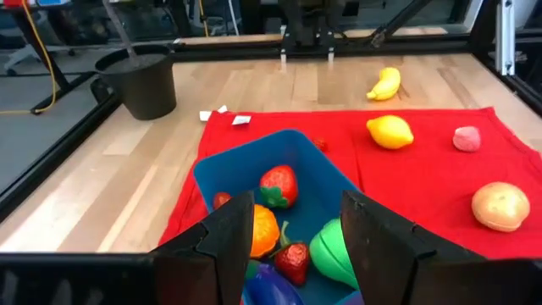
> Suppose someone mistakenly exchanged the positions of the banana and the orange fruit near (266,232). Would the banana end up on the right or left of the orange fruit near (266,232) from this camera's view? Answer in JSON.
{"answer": "left"}
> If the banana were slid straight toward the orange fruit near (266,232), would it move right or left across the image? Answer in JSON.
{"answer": "left"}
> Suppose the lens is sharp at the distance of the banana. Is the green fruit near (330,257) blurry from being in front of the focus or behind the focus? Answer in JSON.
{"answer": "in front of the focus"}
